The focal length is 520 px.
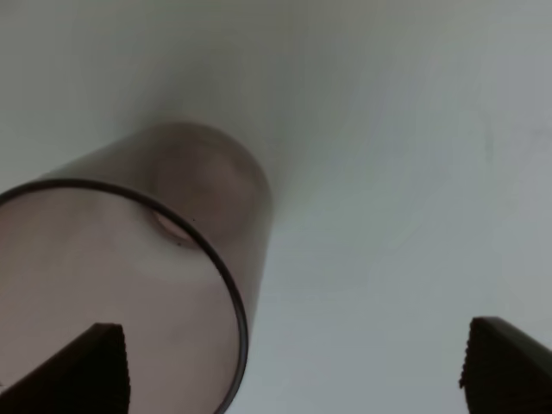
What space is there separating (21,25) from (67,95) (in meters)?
0.023

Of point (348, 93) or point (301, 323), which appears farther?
point (301, 323)

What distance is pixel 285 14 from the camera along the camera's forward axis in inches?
5.93

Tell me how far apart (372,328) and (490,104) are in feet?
0.262

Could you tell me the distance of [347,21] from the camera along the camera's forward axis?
149mm

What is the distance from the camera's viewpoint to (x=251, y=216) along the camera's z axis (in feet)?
0.560

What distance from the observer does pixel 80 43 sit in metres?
0.157

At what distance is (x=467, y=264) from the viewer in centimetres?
16.9

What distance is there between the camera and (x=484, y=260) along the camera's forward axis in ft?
0.552

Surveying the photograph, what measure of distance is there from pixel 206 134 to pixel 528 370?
0.366ft

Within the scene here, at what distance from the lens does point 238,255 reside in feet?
0.556

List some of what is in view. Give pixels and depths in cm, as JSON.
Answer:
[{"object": "cup", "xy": [203, 191], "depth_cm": 16.9}]

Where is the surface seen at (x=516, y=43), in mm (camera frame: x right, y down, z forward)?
(66, -46, 147)

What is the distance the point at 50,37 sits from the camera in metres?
0.157

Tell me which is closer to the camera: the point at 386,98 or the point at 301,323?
the point at 386,98

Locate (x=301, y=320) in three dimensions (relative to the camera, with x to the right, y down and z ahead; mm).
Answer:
(7, 37, 177)

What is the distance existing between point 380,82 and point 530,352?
0.086m
